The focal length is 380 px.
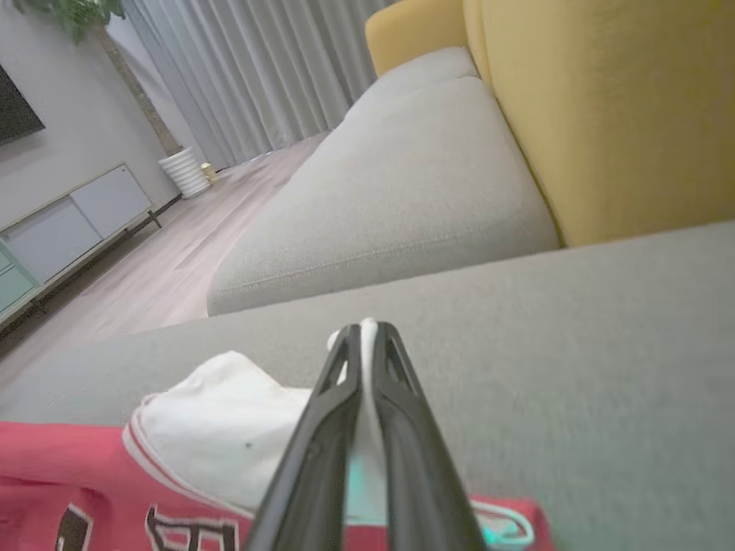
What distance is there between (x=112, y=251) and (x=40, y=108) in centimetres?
104.7

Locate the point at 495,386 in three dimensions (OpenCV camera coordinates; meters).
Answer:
(0.075, 0.065, 0.217)

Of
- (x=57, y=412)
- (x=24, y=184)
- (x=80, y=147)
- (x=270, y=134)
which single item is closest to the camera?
(x=57, y=412)

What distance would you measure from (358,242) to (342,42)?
3.449 m

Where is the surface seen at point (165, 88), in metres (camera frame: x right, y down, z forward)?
(-1.977, -1.832, 3.772)

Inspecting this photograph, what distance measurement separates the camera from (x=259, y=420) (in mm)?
125

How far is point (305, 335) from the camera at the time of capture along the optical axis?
0.334 m

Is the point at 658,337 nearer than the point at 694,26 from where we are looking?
Yes

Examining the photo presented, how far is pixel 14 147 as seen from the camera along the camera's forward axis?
2353 millimetres

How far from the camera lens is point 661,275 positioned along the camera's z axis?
258 mm

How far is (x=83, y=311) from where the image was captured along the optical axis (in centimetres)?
190.1

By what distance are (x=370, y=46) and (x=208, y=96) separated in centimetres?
201.3

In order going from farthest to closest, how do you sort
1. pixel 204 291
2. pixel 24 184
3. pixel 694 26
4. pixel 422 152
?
pixel 24 184 > pixel 204 291 > pixel 422 152 > pixel 694 26

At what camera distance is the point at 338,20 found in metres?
3.292

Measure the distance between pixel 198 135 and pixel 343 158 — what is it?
379.4 centimetres

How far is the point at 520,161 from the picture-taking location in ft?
2.057

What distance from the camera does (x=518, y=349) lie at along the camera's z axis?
0.236 meters

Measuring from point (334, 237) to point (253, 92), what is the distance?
3723mm

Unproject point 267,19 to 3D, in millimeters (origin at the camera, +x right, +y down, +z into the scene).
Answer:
(-862, -2204, 3367)

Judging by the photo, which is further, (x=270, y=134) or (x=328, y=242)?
(x=270, y=134)

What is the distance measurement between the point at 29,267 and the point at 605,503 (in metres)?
2.647

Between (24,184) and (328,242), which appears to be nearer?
(328,242)

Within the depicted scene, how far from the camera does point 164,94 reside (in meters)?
3.723
